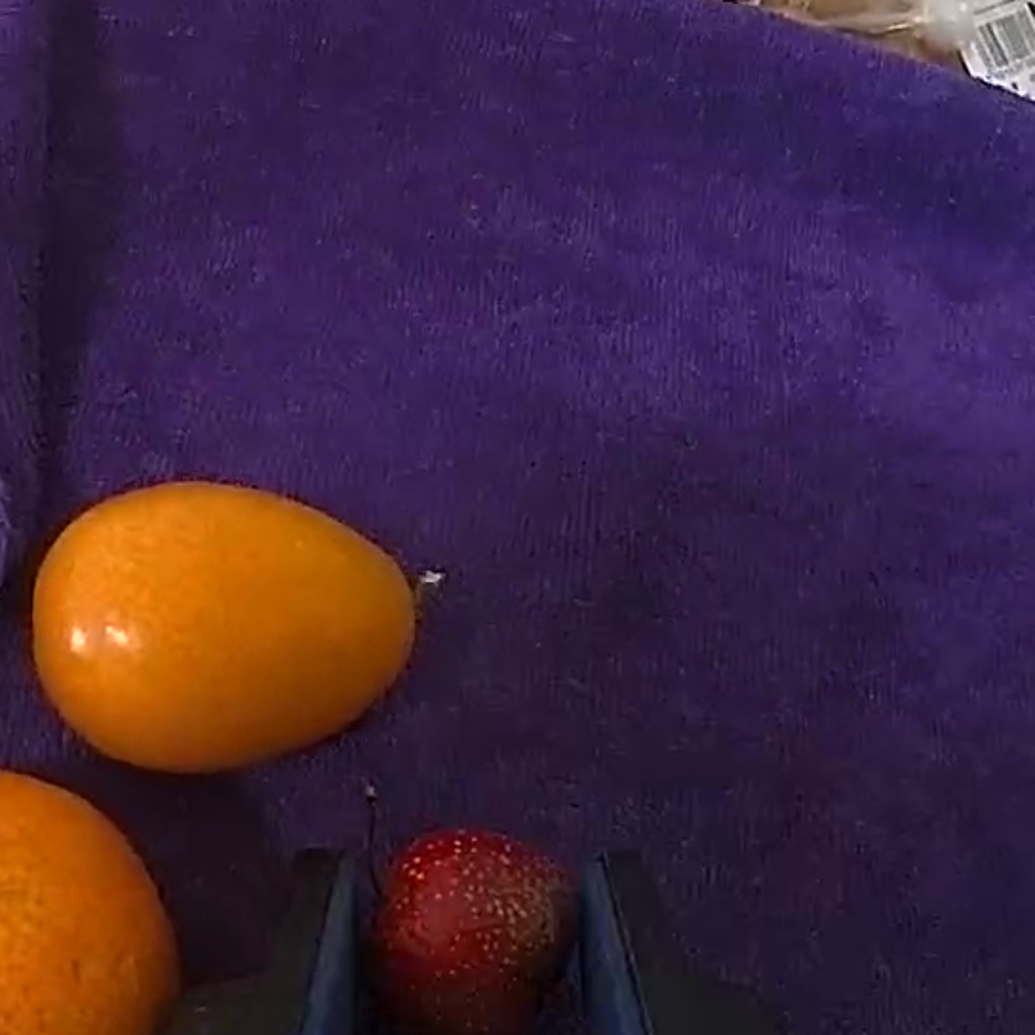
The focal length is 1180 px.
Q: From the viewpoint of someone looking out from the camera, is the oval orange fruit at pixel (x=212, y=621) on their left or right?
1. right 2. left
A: 2
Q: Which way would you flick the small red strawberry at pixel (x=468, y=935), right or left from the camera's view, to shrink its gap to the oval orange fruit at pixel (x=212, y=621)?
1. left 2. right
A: 1
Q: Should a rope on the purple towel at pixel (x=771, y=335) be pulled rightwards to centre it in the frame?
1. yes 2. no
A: 2
